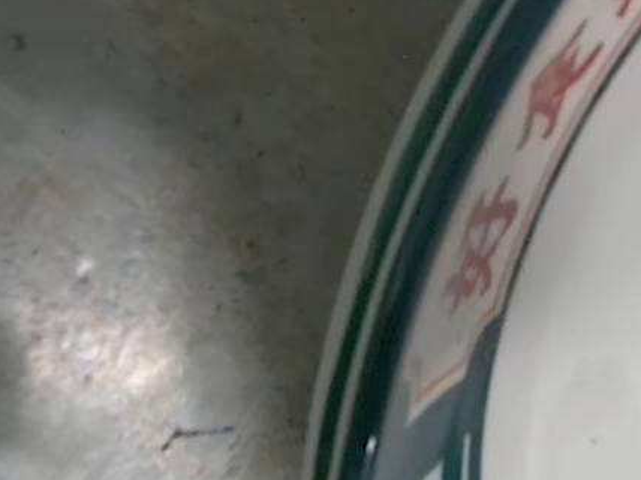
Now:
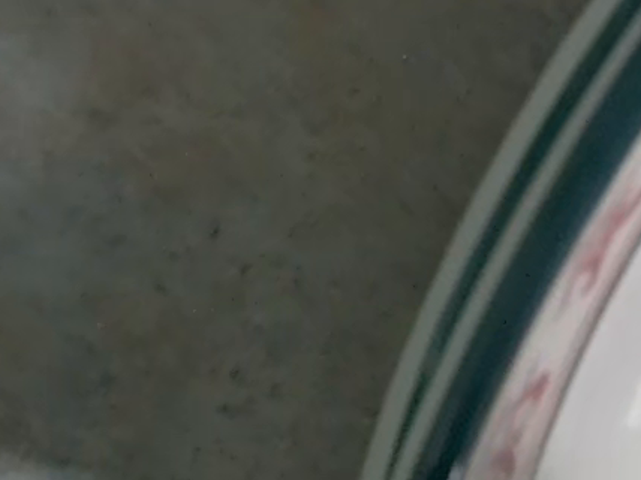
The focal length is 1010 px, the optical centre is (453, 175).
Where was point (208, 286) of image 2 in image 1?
[231, 165]
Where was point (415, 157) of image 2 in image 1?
[399, 69]
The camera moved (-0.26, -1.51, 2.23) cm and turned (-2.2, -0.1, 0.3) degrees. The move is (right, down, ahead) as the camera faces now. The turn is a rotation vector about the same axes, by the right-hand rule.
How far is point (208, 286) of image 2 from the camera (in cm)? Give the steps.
Same point in image 1: (231, 165)
Lens distortion: small, but non-square pixels can throw off triangulation
Depth: about 9.4 cm
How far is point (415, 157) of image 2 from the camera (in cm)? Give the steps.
Same point in image 1: (399, 69)
Lens distortion: small, but non-square pixels can throw off triangulation
Depth: about 10.0 cm
